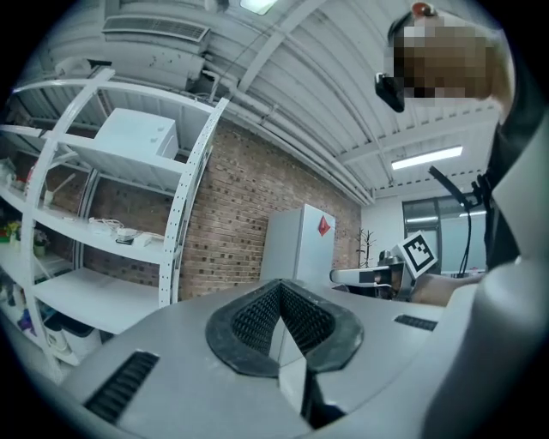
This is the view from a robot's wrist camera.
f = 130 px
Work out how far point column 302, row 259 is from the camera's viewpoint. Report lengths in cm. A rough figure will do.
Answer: 99 centimeters
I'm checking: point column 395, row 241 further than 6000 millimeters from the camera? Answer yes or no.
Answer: No
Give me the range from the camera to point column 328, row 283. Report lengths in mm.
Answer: 1182 millimeters
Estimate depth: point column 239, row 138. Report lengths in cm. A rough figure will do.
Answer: 143 centimeters
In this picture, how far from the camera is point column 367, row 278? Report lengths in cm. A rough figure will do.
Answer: 18 centimeters
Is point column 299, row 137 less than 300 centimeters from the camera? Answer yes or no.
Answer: Yes
